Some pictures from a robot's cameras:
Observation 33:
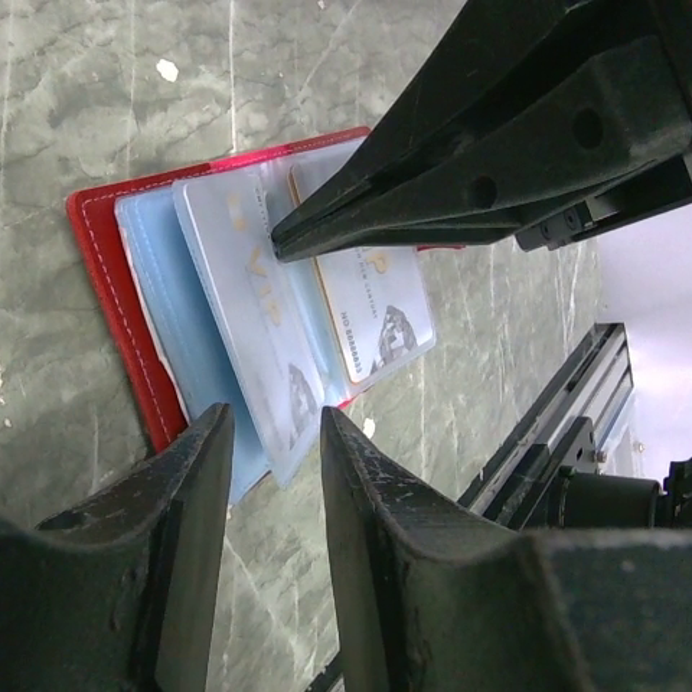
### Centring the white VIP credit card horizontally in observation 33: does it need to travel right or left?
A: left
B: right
B

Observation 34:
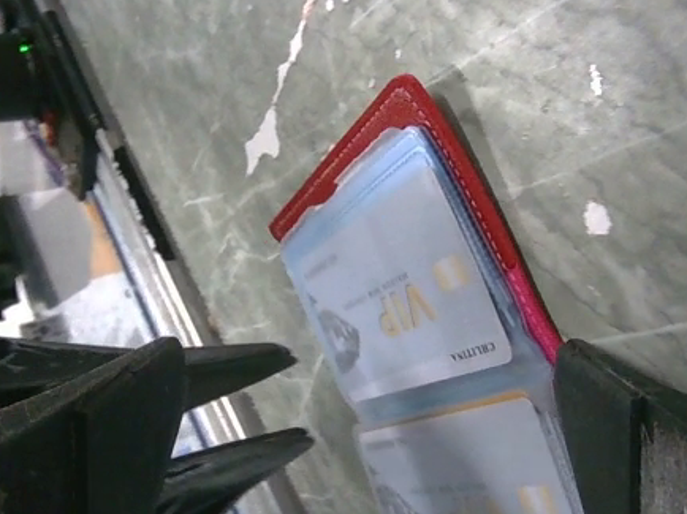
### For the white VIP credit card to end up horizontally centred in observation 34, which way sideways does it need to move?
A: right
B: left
B

